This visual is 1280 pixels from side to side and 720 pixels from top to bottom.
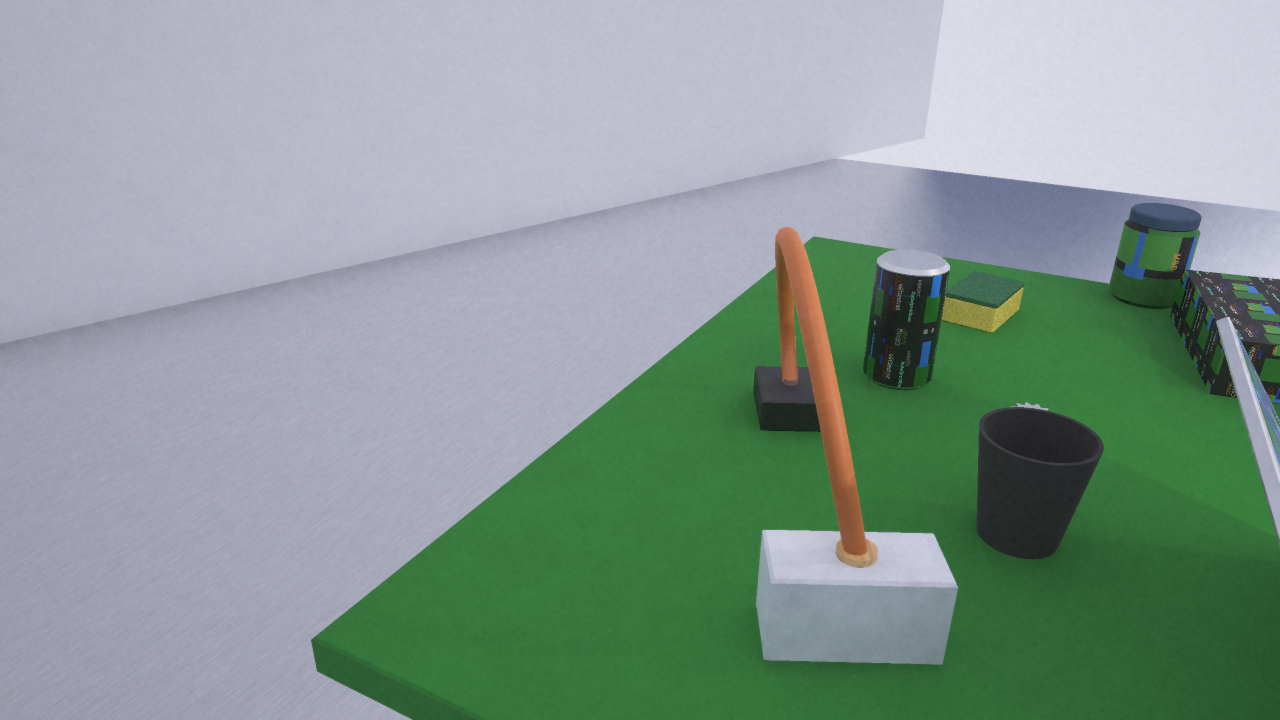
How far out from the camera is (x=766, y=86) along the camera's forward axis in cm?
477.9

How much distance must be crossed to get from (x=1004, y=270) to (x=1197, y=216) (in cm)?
22.5

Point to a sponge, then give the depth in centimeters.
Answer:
(982, 301), 97.5 centimeters

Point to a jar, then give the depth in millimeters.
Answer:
(1154, 254), 1023 millimeters

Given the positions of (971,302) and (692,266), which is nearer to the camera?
(971,302)

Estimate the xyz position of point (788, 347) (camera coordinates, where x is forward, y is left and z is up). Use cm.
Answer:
(80.5, -13.4, 1.1)

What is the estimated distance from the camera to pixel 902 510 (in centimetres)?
67.7

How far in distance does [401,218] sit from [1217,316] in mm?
3202

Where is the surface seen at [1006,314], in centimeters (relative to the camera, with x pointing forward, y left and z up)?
(100.4, -41.2, 5.1)

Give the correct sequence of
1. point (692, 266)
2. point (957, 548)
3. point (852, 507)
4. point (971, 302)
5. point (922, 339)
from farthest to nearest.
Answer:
point (692, 266)
point (971, 302)
point (922, 339)
point (957, 548)
point (852, 507)

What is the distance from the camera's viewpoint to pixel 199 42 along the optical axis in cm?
294.6

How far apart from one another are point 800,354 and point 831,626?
44.2 cm

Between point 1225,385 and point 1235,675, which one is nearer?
point 1235,675

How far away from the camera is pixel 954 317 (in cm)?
100.1

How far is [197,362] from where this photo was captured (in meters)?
2.748

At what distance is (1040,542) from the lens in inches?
24.24

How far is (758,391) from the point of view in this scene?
802mm

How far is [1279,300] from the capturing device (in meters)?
0.918

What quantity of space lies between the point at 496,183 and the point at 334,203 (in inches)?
28.64
